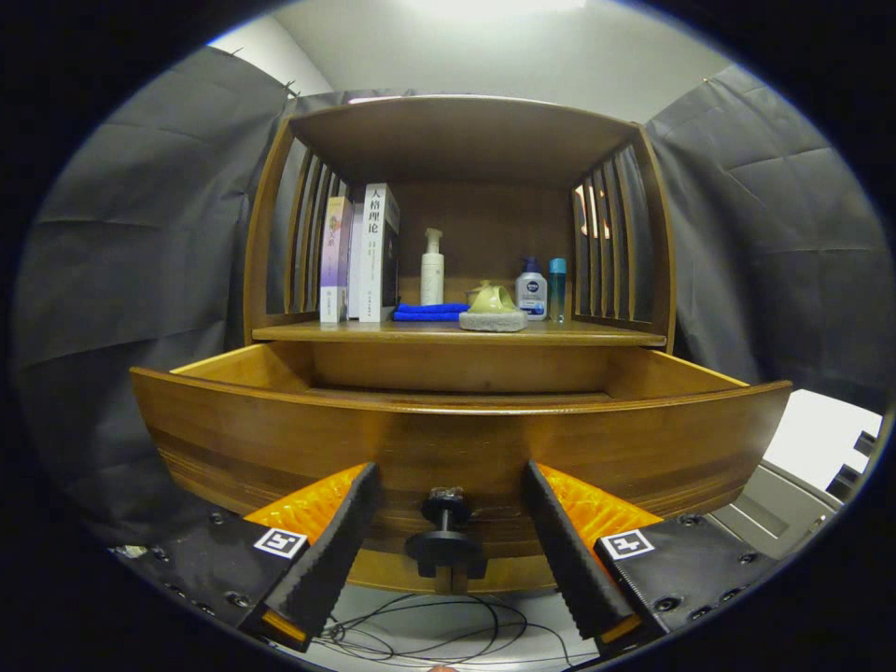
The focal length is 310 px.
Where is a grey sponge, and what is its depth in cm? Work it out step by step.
Location: (475, 320)
Edge pixels: (458, 321), (526, 321)
Apparent span = 526 - 458 = 68 px
Physical span ~ 8.0 cm
Depth = focal length * physical span / apparent span = 310 * 8.0 / 68 = 36.5 cm
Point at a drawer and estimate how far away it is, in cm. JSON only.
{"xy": [280, 412], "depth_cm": 14.1}
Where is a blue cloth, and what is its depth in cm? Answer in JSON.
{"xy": [441, 306], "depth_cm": 51.9}
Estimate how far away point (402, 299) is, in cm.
66.4
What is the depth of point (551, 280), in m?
0.584
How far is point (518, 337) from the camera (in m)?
0.326
